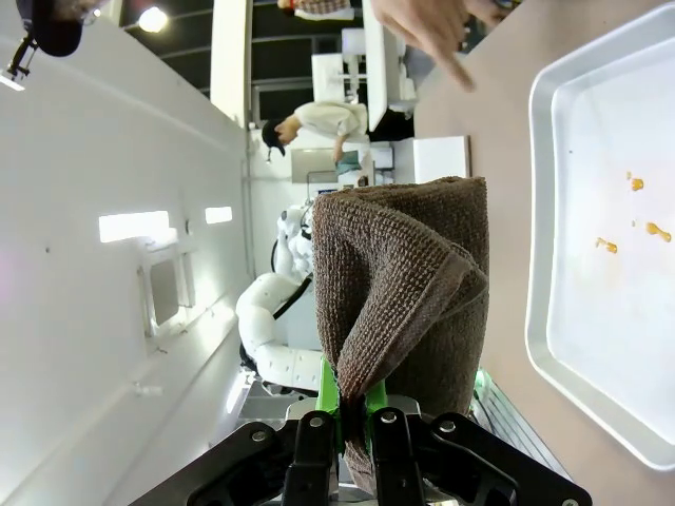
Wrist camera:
the cloth at (406,274) / the table at (506,105) distance: 52 cm
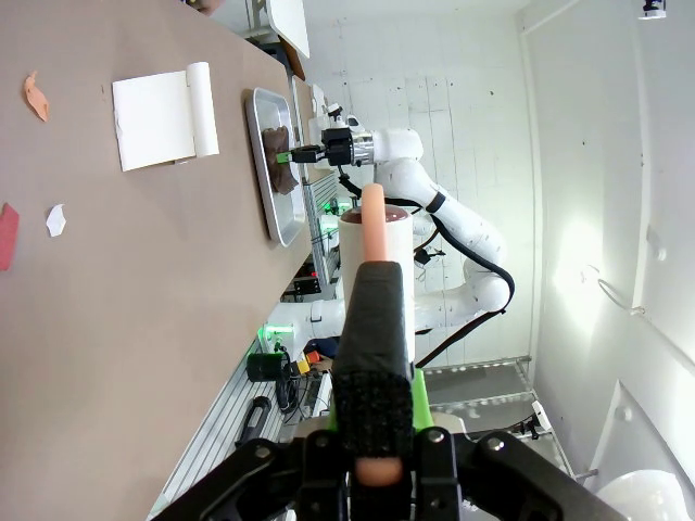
the spot at (659,259) / the spot at (515,205) distance: 200 cm
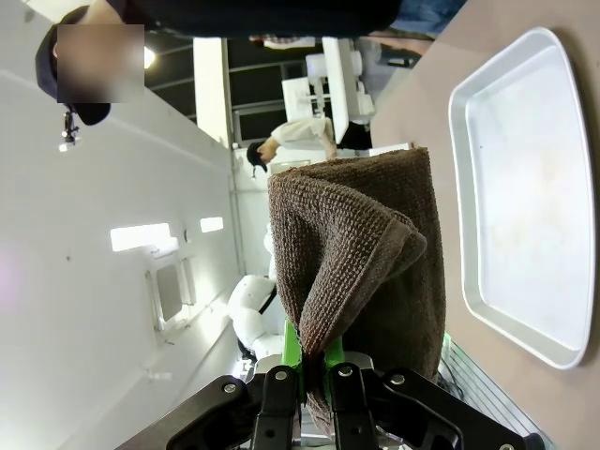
the folded brown cloth at (361,272) / the spot at (544,185) distance: 34 cm
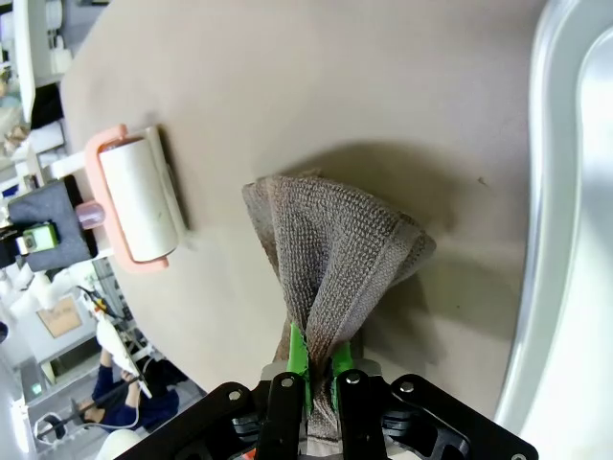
the spot at (61,60) / the towel at (335,249) distance: 426 cm
